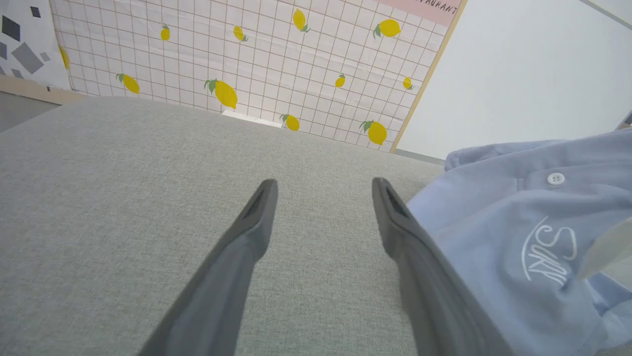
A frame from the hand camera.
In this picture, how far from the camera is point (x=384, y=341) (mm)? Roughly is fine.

It's roughly 168 millimeters from the lens.

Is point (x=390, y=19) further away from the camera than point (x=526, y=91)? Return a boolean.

False

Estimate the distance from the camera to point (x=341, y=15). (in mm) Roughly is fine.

734 millimeters or so.

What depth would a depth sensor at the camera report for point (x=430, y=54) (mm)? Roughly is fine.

Roughly 793 millimeters from the viewpoint.

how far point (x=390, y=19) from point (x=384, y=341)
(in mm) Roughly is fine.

Approximately 841 millimeters.

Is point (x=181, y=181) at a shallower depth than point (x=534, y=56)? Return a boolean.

True

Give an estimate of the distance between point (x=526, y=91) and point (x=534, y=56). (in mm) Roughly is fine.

Best guess: 147 millimeters.

